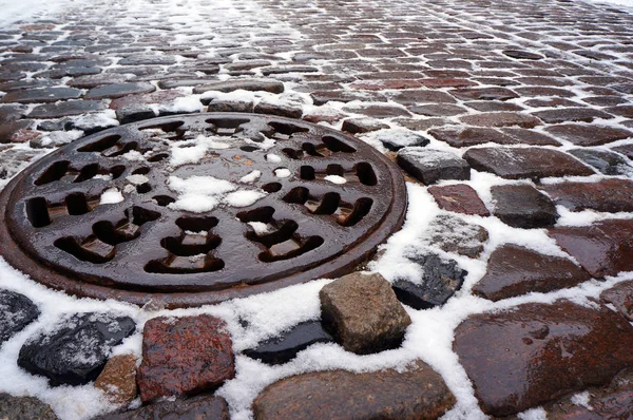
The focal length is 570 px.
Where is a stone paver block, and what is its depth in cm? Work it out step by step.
Position in the image: (525, 163)
Edges: (463, 156), (593, 171)
Apparent size = sqrt((593 - 463)**2 + (171 - 156)**2) = 131 px
True size ~ 22.4 cm
Distance = focal length * true size / apparent size = 570 * 22.4 / 131 = 97.5 cm
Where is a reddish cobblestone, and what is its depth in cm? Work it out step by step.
Position in the image: (459, 199)
Edges: (428, 189), (488, 211)
Apparent size = sqrt((488 - 428)**2 + (211 - 189)**2) = 64 px
True size ~ 9.8 cm
Distance = focal length * true size / apparent size = 570 * 9.8 / 64 = 87.3 cm
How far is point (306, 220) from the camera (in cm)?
80.2
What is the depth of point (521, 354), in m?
0.63
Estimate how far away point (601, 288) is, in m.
0.72
